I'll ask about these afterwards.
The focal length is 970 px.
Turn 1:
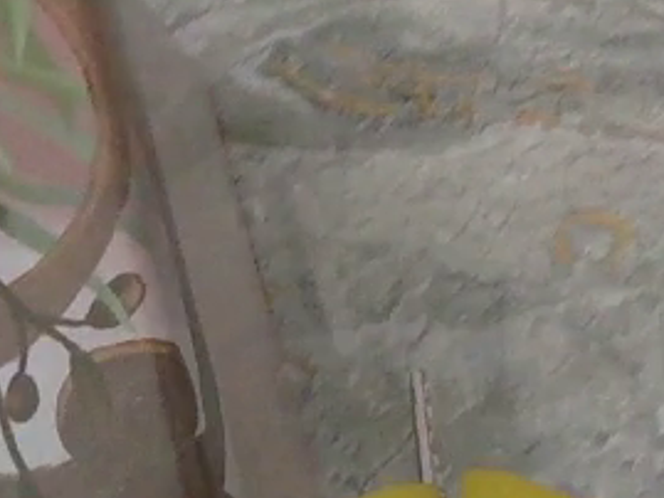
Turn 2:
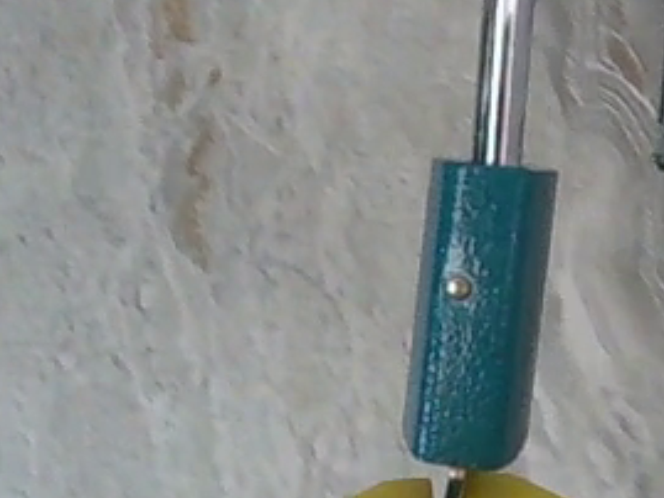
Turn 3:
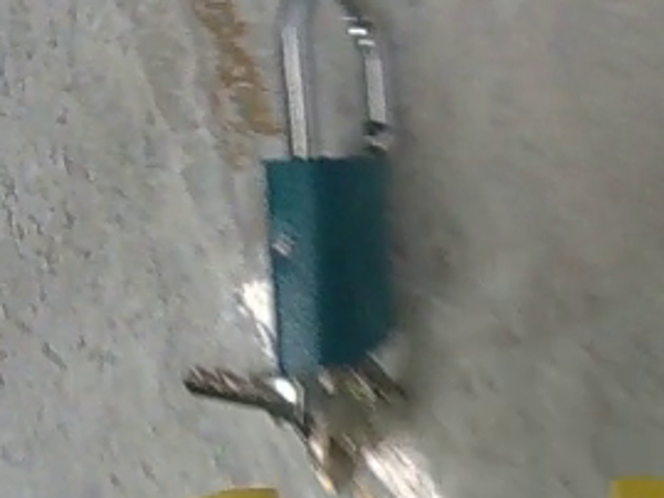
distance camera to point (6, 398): 15.9 cm
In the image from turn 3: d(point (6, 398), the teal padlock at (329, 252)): 7.3 cm
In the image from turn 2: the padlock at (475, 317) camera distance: 8.3 cm
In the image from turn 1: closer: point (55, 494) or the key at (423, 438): Point (55, 494)
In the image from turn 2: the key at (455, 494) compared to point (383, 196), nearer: The key at (455, 494)
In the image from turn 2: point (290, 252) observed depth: 21.7 cm
